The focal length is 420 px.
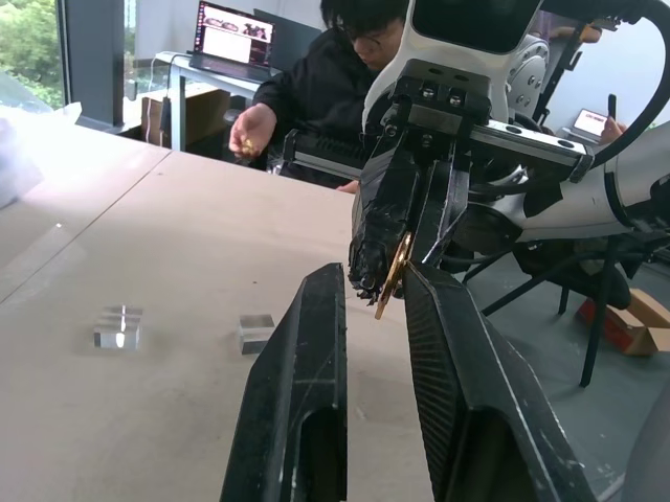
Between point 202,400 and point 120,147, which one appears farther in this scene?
point 120,147

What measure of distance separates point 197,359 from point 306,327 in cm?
27.9

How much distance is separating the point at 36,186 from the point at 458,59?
507 millimetres

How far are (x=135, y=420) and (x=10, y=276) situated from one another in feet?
0.627

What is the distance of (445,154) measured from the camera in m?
0.160

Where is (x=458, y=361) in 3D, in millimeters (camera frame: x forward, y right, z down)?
(63, 19, 17)

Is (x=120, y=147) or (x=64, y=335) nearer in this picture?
(x=64, y=335)

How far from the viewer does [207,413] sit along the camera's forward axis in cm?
28.2

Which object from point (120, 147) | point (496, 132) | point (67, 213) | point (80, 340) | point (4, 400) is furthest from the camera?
point (120, 147)

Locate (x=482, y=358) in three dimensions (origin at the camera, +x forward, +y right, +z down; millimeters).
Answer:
(64, 23, 17)

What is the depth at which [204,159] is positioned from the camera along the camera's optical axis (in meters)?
0.676

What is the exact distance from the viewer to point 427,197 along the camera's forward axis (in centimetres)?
13.0

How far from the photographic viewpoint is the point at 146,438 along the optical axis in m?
0.256

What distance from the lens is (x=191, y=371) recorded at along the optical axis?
1.012 ft

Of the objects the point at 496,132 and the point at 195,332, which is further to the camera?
the point at 195,332

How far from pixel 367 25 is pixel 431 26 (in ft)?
2.698

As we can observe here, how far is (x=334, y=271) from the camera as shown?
0.286 feet

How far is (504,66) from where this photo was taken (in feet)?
0.541

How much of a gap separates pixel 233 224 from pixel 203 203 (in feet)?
0.199

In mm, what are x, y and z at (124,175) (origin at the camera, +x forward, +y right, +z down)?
(555, -289, -102)

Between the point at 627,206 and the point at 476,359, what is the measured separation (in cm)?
27.9

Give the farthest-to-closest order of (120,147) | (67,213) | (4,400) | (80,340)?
(120,147)
(67,213)
(80,340)
(4,400)

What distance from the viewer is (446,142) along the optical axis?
0.520 ft
